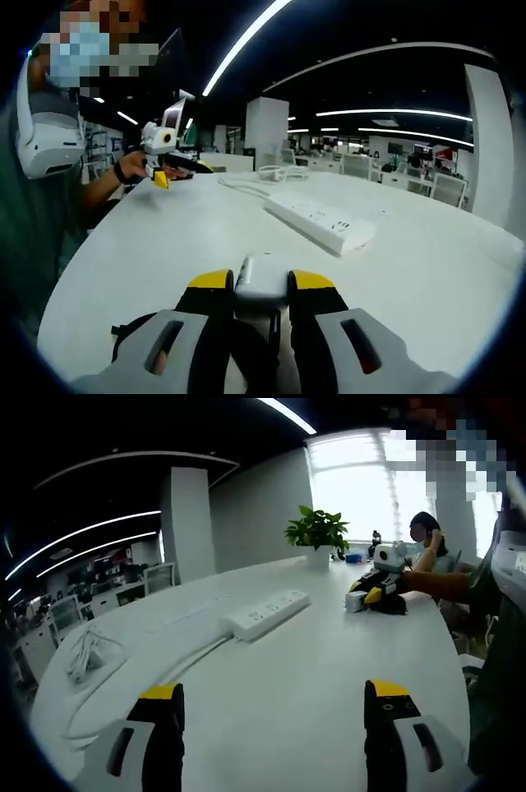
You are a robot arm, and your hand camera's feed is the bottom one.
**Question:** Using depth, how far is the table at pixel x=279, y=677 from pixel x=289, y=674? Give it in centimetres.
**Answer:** around 1.3 centimetres

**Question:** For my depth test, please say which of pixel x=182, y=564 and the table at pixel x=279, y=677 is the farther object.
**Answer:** pixel x=182, y=564

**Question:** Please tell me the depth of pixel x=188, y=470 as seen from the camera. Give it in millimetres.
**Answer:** around 2261 millimetres

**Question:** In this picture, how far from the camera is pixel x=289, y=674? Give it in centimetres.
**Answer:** around 19.7 centimetres

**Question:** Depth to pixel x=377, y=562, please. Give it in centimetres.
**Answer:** around 37.5 centimetres

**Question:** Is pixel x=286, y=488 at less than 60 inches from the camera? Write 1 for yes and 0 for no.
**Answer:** 0

